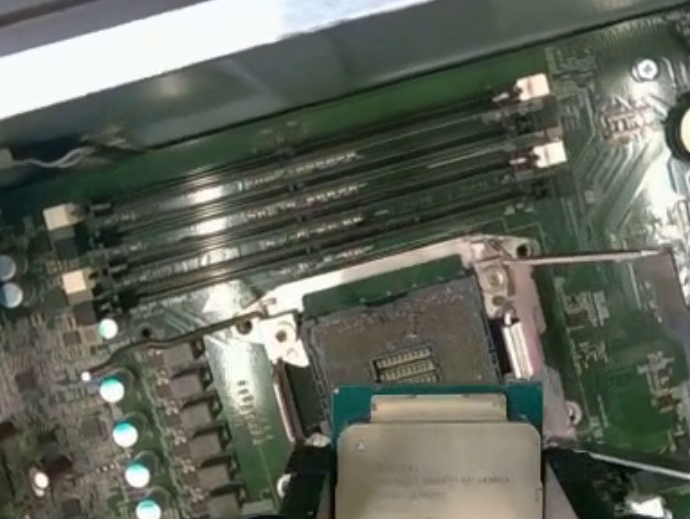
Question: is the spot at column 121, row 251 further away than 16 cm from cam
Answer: Yes.

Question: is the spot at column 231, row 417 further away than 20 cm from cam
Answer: Yes.

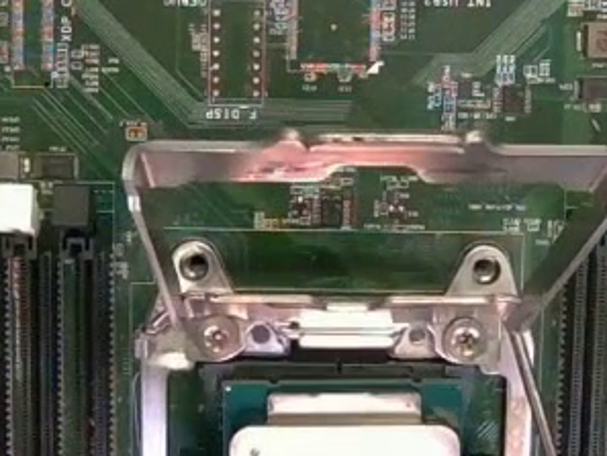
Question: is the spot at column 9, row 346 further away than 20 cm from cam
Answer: No.

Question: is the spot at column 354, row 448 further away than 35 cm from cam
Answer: No.

